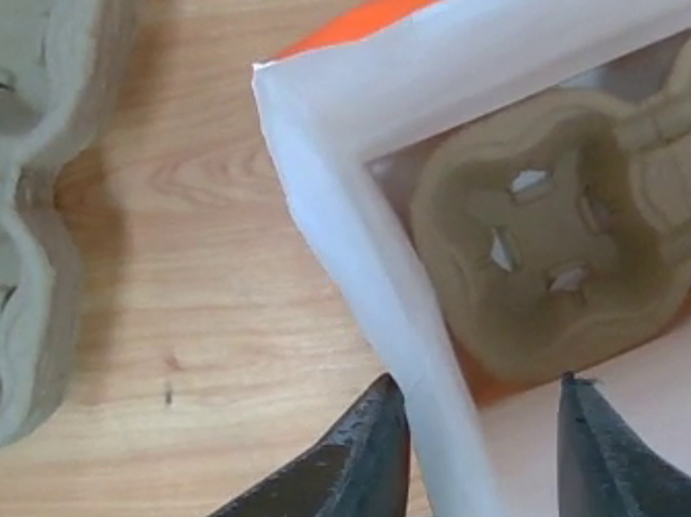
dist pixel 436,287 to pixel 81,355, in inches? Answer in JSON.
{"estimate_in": 6.4}
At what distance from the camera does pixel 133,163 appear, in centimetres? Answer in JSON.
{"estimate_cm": 40.4}
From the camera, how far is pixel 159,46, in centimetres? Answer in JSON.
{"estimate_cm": 39.9}
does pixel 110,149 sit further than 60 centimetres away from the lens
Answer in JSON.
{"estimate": false}
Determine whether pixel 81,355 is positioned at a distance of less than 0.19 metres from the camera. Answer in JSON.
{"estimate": false}
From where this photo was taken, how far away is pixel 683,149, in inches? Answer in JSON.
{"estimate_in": 13.2}
